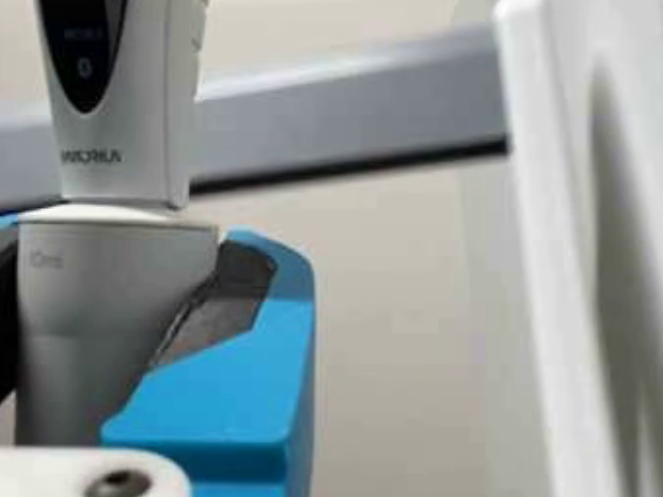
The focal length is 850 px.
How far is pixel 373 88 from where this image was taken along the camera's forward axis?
1.059 ft

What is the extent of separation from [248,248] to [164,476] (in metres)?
0.063

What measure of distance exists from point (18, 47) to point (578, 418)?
3.464 feet

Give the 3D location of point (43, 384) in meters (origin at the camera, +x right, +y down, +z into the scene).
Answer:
(-0.038, 0.018, 0.119)

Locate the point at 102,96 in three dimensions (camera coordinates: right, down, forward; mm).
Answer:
(-32, -22, 121)

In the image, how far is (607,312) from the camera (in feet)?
1.098

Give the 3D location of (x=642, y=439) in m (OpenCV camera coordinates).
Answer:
(0.114, 0.070, 0.312)

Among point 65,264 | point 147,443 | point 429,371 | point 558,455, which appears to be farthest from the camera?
point 429,371

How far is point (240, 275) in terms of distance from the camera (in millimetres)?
119

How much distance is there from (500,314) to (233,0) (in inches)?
27.93

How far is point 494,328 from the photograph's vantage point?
1.713 ft

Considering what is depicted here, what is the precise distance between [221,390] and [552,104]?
237 mm

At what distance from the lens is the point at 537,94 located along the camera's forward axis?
0.975 feet

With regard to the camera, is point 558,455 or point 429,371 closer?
point 558,455

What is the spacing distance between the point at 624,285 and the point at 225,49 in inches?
33.02

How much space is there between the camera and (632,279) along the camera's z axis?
309 mm

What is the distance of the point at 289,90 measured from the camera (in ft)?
1.091

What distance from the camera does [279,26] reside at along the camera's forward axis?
1.057 m

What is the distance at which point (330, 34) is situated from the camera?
40.98 inches

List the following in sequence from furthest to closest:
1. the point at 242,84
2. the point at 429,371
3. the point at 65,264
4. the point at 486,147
the point at 429,371
the point at 242,84
the point at 486,147
the point at 65,264

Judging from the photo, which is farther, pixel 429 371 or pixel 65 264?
pixel 429 371

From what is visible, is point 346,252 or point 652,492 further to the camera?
point 346,252

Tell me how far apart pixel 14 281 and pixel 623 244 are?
0.806ft
